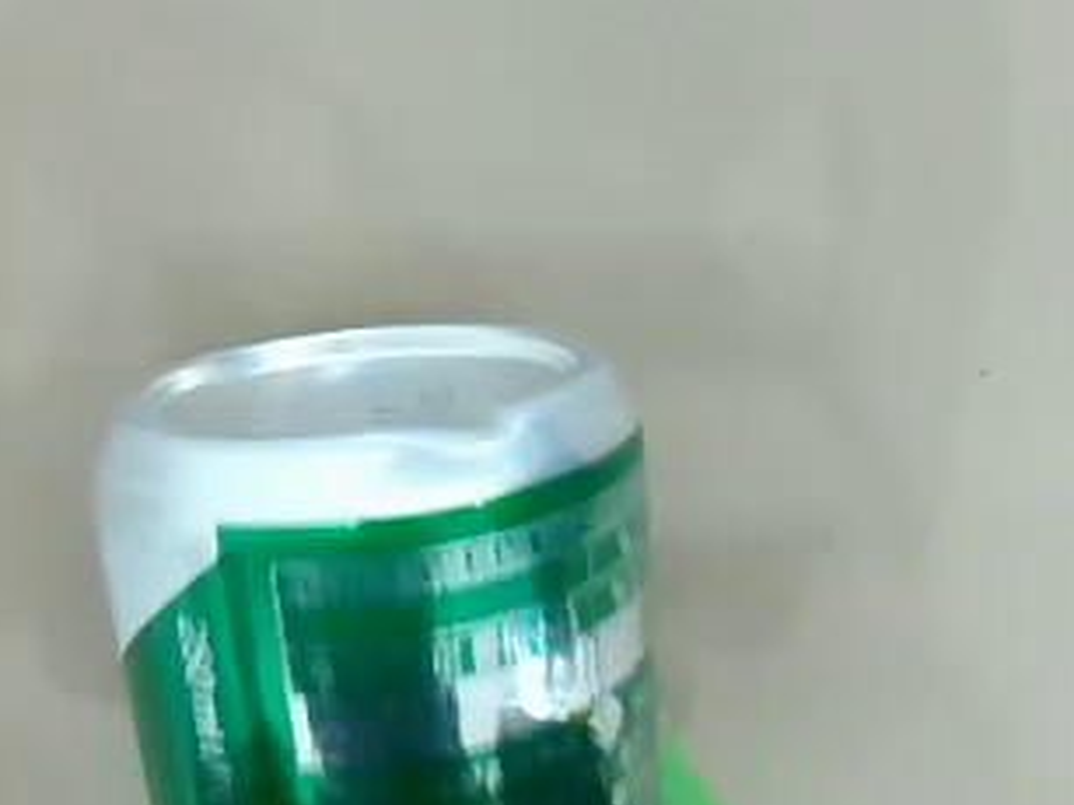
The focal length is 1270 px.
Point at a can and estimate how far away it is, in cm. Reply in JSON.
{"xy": [376, 530], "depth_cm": 10.1}
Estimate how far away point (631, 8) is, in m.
0.140
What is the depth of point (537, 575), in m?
0.104
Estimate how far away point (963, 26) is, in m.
0.140
